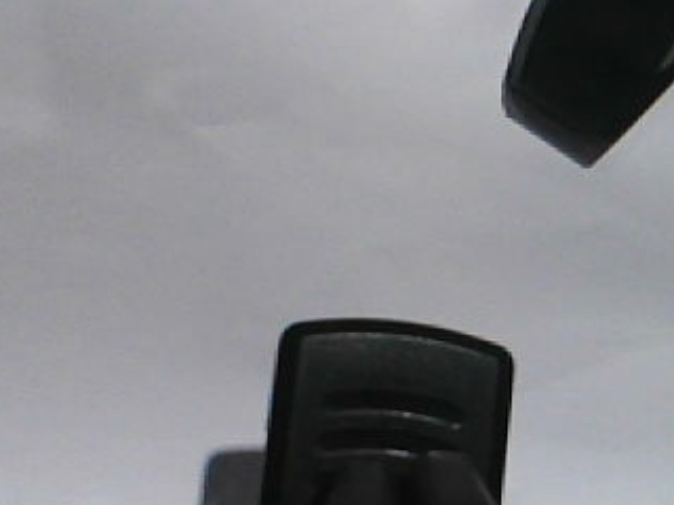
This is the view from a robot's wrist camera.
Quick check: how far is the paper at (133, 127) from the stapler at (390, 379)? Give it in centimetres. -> Approximately 13.5 cm.
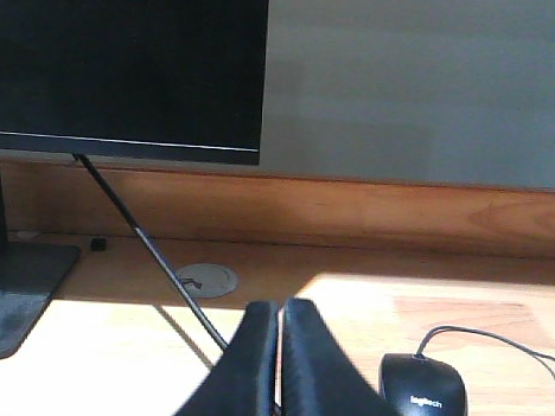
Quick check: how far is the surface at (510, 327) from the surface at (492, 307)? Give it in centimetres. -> Approximately 3.2 cm.
